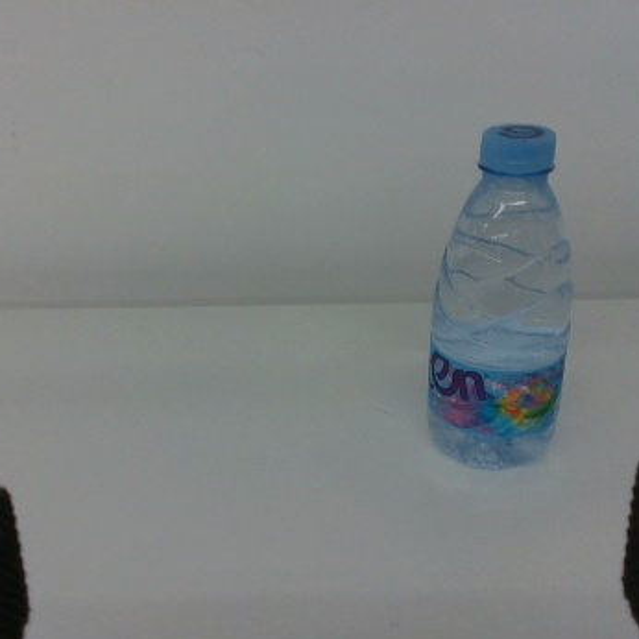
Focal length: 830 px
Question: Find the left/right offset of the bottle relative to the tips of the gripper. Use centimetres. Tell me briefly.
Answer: Maybe 8.6 cm right.

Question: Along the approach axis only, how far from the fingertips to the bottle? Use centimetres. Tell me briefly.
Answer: Roughly 25.6 cm ahead of the tips.

